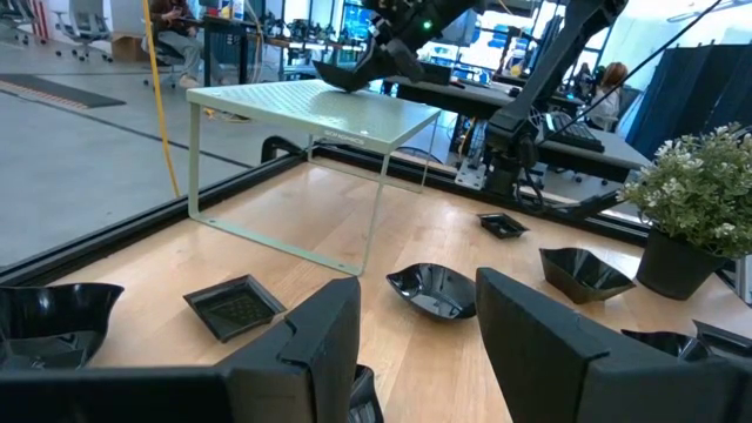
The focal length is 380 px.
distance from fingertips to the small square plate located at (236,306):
10 inches
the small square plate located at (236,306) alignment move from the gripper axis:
left by 5 inches, down by 5 inches
